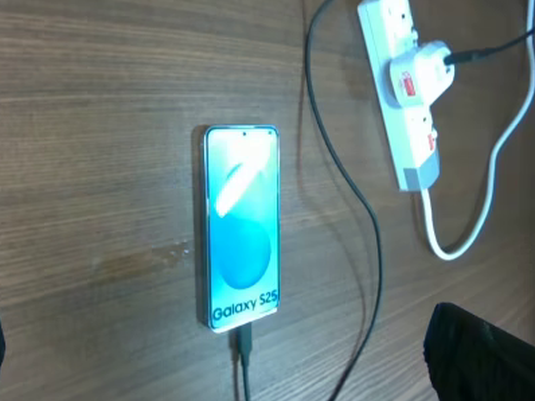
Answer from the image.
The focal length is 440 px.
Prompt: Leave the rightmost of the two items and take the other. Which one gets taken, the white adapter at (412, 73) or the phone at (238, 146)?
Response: the phone

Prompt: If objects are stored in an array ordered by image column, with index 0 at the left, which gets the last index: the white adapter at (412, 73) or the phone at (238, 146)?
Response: the white adapter

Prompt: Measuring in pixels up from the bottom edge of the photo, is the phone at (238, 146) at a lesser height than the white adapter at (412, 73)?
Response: yes

